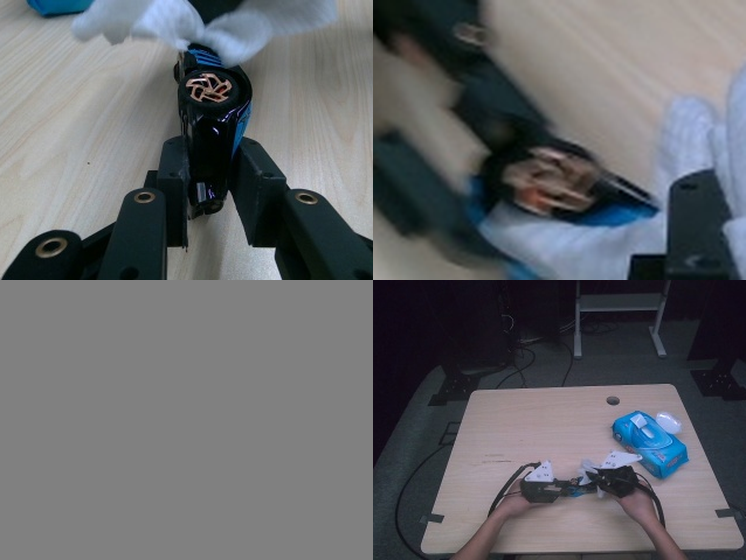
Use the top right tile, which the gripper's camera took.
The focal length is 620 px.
Prompt: Could you estimate how far point (713, 86) is from the camera, in cm?
Response: About 23.2 cm

Prompt: How far does the camera sit from point (561, 58), in cm?
Response: About 25.0 cm

Prompt: What depth does the camera see point (668, 46) at, in cm?
Response: About 24.8 cm

Prompt: In this photo, does point (563, 41) lie less than 40 cm from the point the shot was taken from? (Y/N)
Response: Y

